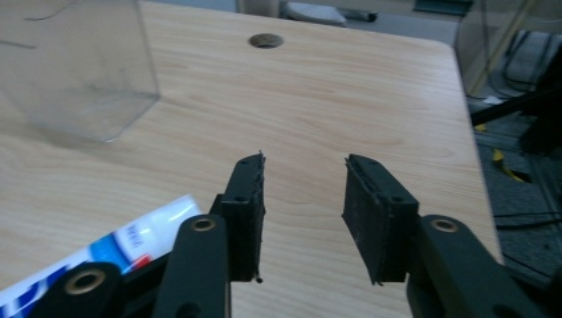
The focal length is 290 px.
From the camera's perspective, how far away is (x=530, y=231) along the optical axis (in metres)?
0.862

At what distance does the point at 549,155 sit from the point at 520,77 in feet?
1.739

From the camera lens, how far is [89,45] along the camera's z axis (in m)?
0.208

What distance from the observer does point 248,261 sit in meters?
0.077

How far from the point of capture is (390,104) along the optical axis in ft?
0.982

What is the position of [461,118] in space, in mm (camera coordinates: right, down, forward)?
(180, -40, 285)

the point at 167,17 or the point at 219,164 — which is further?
the point at 167,17

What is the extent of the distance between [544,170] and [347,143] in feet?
3.872

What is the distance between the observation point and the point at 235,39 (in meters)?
0.406

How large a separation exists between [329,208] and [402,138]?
0.108 m

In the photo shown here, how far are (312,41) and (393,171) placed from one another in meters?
0.248

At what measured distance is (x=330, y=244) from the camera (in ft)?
0.613

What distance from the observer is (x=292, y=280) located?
0.171 meters

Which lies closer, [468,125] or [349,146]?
[349,146]

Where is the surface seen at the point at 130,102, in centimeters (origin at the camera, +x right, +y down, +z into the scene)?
(-13.8, -5.2, 26.4)

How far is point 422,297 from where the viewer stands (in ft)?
0.226

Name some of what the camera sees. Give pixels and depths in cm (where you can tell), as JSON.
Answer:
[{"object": "box", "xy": [80, 73], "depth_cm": 20.8}, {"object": "tube", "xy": [139, 243]}]

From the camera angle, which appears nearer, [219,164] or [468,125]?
[219,164]
